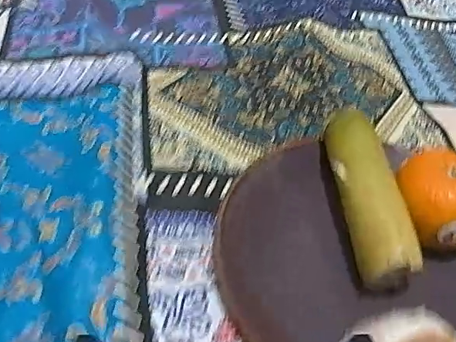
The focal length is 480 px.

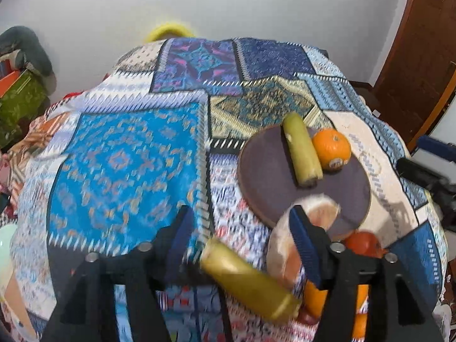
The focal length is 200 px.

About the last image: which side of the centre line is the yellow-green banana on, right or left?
right
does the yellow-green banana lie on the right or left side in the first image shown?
right
